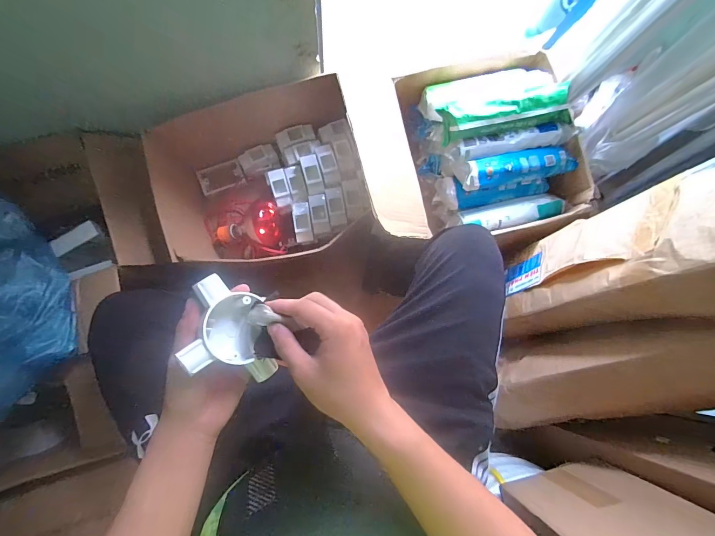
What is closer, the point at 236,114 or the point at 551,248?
the point at 551,248

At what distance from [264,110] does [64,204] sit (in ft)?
1.645

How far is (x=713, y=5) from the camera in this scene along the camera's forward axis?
1.965 ft

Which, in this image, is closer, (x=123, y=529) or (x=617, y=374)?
(x=123, y=529)

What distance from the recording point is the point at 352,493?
345 millimetres

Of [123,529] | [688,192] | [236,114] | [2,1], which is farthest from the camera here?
[236,114]

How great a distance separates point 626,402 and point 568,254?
0.318 metres

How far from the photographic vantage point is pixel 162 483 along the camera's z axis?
0.955 feet

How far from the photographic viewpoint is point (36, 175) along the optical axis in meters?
0.698

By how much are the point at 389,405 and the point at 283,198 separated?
0.718m

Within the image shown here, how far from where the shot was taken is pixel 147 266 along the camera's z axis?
72.5cm

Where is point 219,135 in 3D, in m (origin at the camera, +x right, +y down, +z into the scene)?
(-0.362, -0.351, 0.884)

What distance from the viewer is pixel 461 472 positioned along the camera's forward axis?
11.71 inches

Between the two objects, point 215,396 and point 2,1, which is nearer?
point 215,396

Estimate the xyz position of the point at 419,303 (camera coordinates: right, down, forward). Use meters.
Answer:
(0.088, 0.051, 0.479)

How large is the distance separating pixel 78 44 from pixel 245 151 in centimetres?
37.6

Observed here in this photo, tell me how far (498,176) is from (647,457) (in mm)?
646

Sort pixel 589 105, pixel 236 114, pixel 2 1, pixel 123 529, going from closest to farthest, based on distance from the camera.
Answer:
1. pixel 123 529
2. pixel 2 1
3. pixel 236 114
4. pixel 589 105

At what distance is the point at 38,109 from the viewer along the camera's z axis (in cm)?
65.9

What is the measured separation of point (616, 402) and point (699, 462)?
155 mm

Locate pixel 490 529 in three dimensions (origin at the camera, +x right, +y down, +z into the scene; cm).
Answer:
(11.3, 22.0, 28.3)

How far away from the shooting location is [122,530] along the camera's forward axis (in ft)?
0.908

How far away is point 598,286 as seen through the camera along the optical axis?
1.931ft
